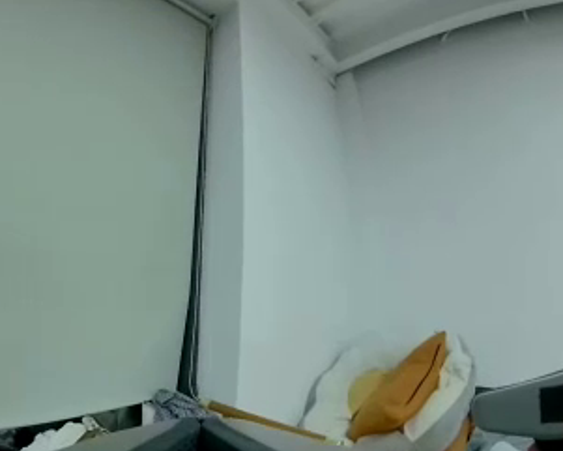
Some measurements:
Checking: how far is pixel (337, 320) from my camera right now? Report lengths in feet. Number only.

5.2

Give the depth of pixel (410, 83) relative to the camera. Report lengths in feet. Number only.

6.2

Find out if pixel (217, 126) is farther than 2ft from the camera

Yep

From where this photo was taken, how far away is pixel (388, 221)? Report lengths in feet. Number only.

5.9

